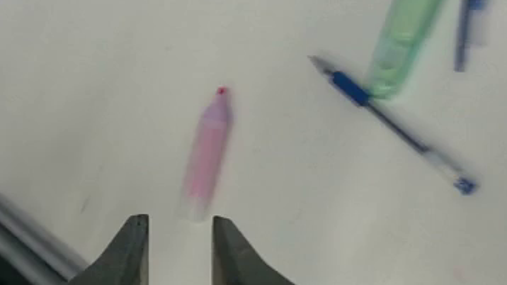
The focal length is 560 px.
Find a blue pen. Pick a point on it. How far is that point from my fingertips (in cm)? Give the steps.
Where the fingertips would meet: pixel (180, 230), depth ≈ 14.9 cm
Blue pen: pixel (337, 77), depth ≈ 36.7 cm
Ahead = object depth − fingertip depth = 36.7 − 14.9 = 21.8 cm
Right of the fingertips ≈ 10.2 cm
Down from the fingertips ≈ -7.3 cm
Straight-line distance = √(ahead² + right² + down²) = √(21.8² + 10.2² + (-7.3)²) = 25.2 cm
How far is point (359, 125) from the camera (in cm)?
35.7
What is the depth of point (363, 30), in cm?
36.7
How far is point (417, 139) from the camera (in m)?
0.332
